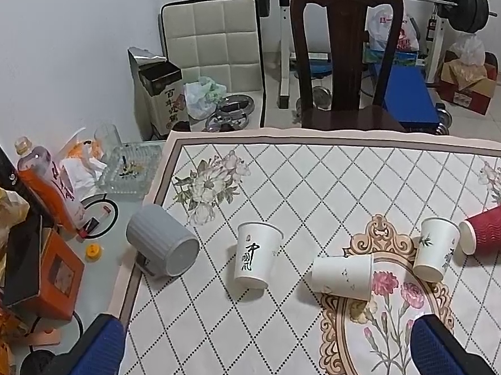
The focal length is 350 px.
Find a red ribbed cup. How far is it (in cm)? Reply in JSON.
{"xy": [500, 228], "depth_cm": 49.2}
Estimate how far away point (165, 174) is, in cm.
71.2
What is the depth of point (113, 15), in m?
0.90
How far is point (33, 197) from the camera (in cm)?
53.7
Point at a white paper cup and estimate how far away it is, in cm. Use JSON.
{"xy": [440, 233], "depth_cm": 50.3}
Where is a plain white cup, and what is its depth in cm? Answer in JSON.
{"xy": [340, 276], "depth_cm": 48.1}
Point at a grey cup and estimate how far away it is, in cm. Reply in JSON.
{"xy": [166, 246], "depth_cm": 51.0}
